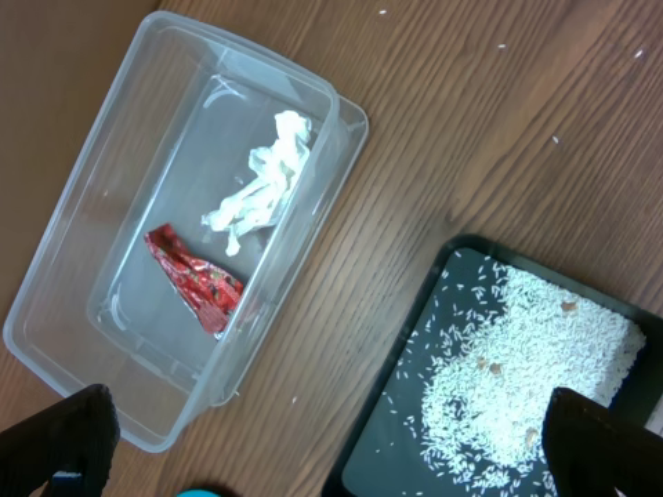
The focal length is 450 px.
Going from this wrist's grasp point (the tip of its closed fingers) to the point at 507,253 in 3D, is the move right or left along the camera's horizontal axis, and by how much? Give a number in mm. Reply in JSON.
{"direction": "right", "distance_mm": 151}

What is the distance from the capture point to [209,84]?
0.451 metres

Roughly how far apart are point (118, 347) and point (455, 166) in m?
0.388

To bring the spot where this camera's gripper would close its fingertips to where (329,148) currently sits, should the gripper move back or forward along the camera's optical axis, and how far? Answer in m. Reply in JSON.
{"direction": "forward", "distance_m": 0.265}

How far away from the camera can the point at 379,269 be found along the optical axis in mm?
418

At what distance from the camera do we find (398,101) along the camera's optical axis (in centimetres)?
41.9

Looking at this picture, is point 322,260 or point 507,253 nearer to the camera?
point 507,253

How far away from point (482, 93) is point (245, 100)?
8.90 inches

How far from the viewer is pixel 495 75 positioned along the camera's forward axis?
39.9cm

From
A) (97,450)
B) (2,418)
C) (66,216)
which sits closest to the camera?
(97,450)

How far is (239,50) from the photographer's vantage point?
0.350 meters

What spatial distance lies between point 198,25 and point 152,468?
16.99 inches

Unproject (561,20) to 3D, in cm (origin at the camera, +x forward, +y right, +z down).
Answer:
(38.8, 20.1, -20.0)

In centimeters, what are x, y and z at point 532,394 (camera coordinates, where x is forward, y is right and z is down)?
(38.0, 17.1, 12.4)

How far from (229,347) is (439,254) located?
199 millimetres

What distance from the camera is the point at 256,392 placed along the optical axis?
0.441 meters

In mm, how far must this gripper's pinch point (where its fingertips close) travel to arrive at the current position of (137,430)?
322

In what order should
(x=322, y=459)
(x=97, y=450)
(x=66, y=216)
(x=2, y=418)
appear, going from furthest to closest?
(x=2, y=418), (x=322, y=459), (x=66, y=216), (x=97, y=450)

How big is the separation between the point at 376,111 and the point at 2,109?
1.108 feet

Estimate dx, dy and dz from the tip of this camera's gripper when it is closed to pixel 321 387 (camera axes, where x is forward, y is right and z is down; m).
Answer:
(0.332, -0.009, 0.098)

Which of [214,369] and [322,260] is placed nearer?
[214,369]

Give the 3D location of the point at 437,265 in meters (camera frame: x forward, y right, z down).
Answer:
(0.405, 0.095, 0.015)

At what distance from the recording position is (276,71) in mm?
345

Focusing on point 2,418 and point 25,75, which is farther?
point 2,418

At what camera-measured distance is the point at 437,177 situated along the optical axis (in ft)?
1.340

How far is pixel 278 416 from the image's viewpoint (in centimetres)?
43.5

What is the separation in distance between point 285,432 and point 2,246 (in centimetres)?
35.2
